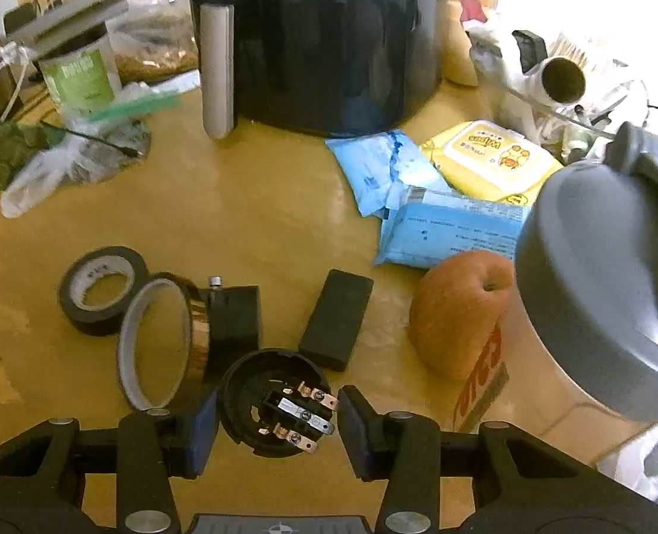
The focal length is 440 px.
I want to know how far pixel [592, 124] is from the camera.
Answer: About 317 millimeters.
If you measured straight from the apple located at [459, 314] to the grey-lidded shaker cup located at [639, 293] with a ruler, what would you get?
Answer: About 147 millimeters.
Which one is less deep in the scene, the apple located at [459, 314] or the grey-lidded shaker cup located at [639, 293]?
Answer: The grey-lidded shaker cup.
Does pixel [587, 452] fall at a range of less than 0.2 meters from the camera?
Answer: Yes.
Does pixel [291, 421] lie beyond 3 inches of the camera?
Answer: Yes.
